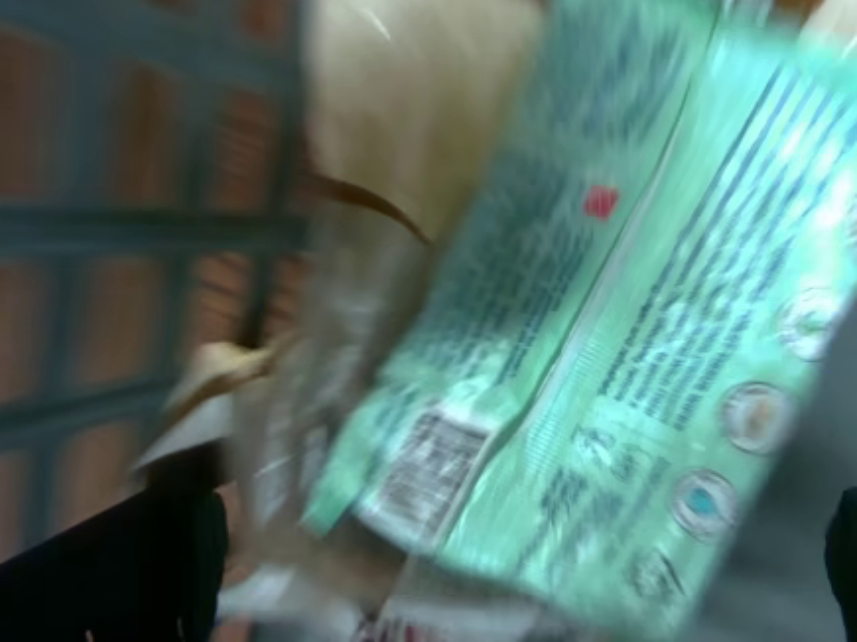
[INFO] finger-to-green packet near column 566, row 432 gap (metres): 0.022
